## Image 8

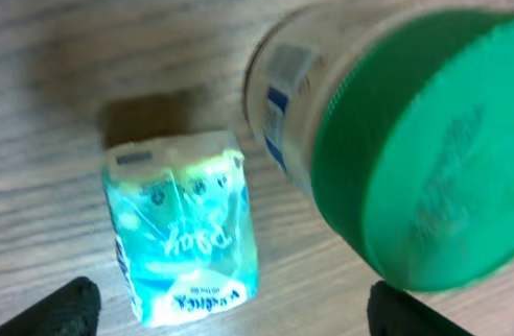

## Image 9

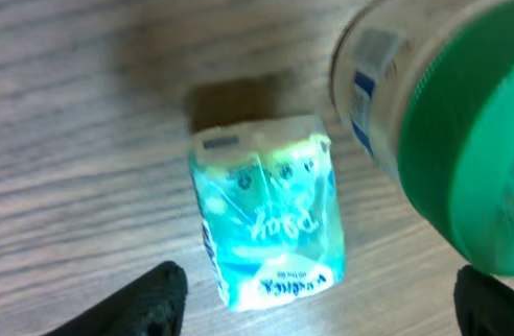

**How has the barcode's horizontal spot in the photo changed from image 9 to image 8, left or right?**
Left.

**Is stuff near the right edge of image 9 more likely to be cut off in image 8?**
No.

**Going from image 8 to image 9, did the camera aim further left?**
Yes.

